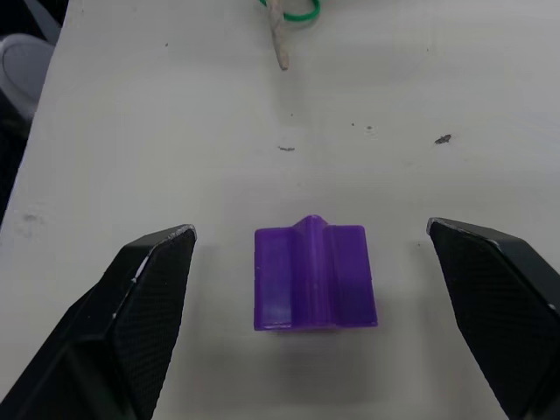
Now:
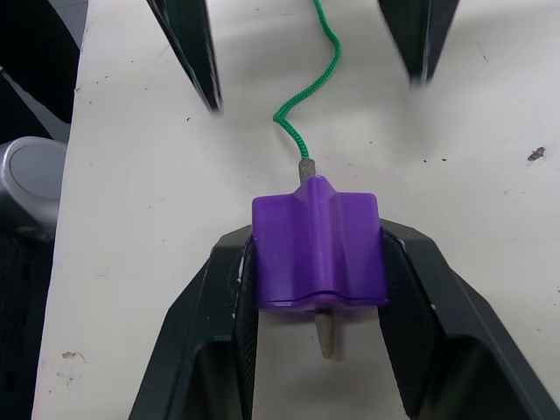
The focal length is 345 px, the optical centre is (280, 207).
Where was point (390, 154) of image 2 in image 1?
[326, 112]
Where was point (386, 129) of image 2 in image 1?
[330, 91]
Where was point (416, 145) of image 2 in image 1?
[350, 110]
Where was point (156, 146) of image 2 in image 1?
[133, 62]
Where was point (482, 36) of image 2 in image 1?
[439, 30]
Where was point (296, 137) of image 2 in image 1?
moved
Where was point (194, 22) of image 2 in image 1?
moved
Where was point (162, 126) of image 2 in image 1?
[142, 46]
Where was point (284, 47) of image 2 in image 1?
out of view
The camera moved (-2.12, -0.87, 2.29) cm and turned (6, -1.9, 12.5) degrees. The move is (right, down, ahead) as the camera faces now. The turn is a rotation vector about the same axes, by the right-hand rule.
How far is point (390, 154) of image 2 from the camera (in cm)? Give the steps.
Match in image 1: (326, 112)
Lens distortion: small
Without the rotation = (326, 112) rotated by (-6, 1.9, -12.5) degrees = (319, 141)
Shift in x = 319 − 390 = -71 px
Pixels from centre = 319 − 280 = 39 px
Depth = (focal length × move right − pixels from centre × move ahead) ÷ shift = (345 × (-2.12) − 39 × 2.29) ÷ (-71) = (-731.4 − 89.31) ÷ (-71) = -820.71 ÷ (-71) = 11.6 cm
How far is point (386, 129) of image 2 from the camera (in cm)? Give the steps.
Match in image 1: (330, 91)
Lens distortion: small
Without the rotation = (330, 91) rotated by (-6, 1.9, -12.5) degrees = (318, 120)
Shift in x = 318 − 386 = -68 px
Pixels from centre = 318 − 280 = 38 px
Depth = (focal length × move right − pixels from centre × move ahead) ÷ shift = (345 × (-2.12) − 38 × 2.29) ÷ (-68) = (-731.4 − 87.02) ÷ (-68) = -818.42 ÷ (-68) = 12.0 cm
